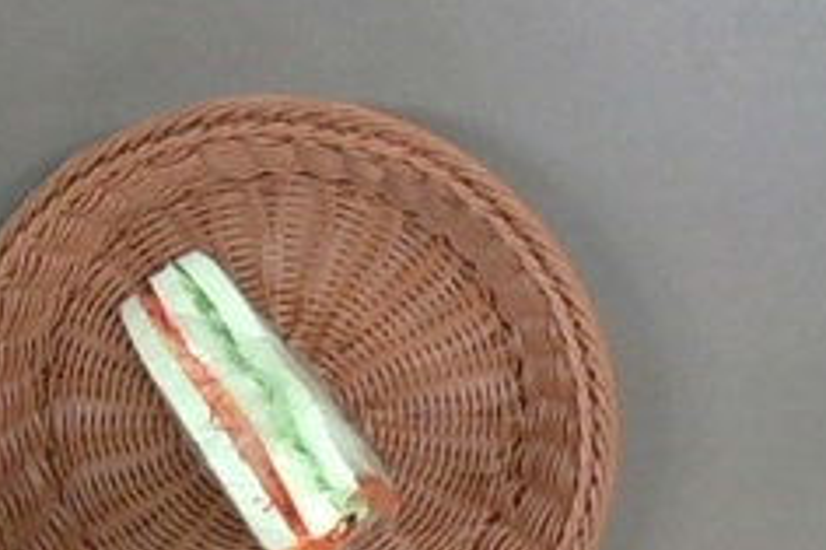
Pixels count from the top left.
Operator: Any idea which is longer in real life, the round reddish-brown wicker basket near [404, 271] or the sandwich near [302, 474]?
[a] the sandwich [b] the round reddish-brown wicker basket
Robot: b
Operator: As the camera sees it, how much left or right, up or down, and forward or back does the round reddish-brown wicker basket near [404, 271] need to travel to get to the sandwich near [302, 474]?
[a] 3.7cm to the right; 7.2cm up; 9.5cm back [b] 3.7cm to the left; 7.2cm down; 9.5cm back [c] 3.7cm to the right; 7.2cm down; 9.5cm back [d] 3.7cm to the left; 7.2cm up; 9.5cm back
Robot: b
